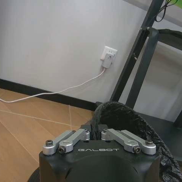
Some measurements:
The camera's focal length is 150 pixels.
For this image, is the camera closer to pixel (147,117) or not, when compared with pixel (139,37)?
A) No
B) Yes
A) No
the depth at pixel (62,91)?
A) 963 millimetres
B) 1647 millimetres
A) 963 millimetres
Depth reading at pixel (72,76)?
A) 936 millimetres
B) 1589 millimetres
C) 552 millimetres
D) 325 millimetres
A) 936 millimetres
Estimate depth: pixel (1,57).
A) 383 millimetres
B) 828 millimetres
B) 828 millimetres
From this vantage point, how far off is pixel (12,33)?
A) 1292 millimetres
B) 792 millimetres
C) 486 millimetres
B) 792 millimetres
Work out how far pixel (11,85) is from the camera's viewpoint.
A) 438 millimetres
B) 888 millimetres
B) 888 millimetres
